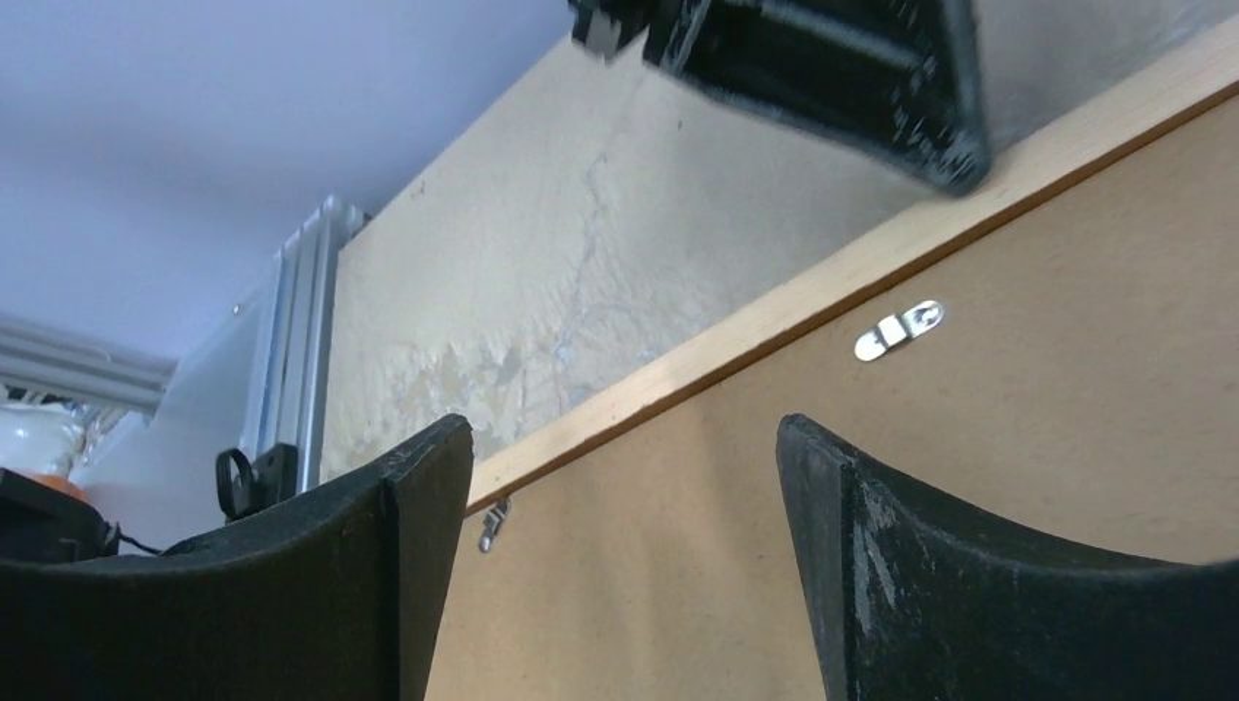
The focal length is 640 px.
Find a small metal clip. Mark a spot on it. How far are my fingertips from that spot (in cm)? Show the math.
Where the fingertips would meet: pixel (624, 426), depth ≈ 15.0 cm
Small metal clip: pixel (900, 327), depth ≈ 17.2 cm
Ahead = object depth - fingertip depth = 17.2 - 15.0 = 2.2 cm
Right of the fingertips ≈ 7.5 cm
Down from the fingertips ≈ -2.4 cm
Total distance = sqrt(ahead^2 + right^2 + down^2) = sqrt(2.2^2 + 7.5^2 + (-2.4)^2) = 8.2 cm
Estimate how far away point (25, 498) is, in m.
0.269
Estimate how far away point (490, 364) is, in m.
0.296
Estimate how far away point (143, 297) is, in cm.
52.9
